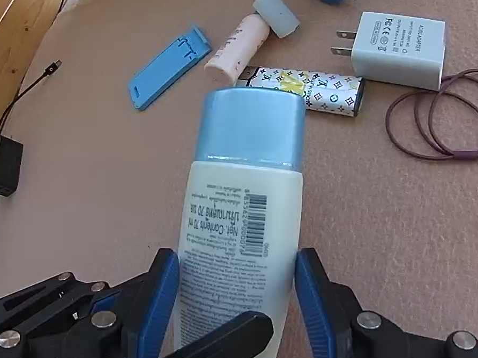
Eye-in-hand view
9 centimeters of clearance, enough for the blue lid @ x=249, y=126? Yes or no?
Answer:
yes
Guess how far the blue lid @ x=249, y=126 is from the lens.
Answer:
11.5 centimeters
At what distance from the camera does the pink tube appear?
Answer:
18.3 centimeters
